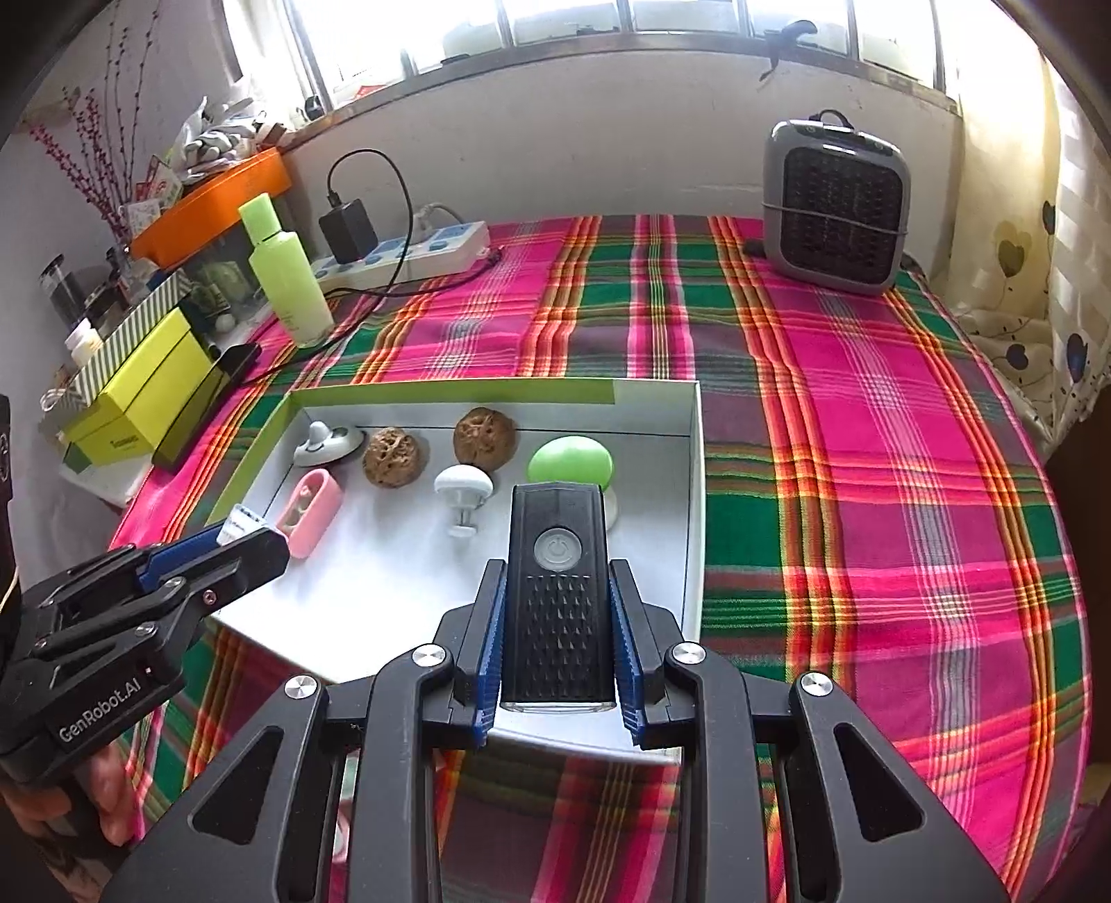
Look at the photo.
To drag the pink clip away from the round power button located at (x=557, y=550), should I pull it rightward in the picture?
no
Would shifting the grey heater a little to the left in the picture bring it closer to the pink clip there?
yes
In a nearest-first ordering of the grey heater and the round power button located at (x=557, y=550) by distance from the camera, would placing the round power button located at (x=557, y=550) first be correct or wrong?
correct
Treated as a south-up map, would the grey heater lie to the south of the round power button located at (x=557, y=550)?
yes
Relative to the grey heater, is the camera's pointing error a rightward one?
no
